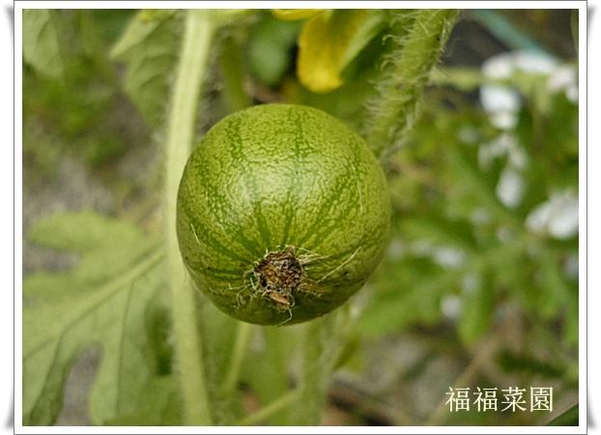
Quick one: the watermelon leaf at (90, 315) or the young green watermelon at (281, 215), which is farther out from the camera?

the watermelon leaf

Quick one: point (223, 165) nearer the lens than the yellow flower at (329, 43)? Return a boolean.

true

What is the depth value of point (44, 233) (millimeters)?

407 mm

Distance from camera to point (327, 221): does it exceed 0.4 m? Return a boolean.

false

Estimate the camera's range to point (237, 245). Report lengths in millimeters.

242 mm

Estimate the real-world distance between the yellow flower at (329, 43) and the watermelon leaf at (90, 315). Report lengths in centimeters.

13.2 cm

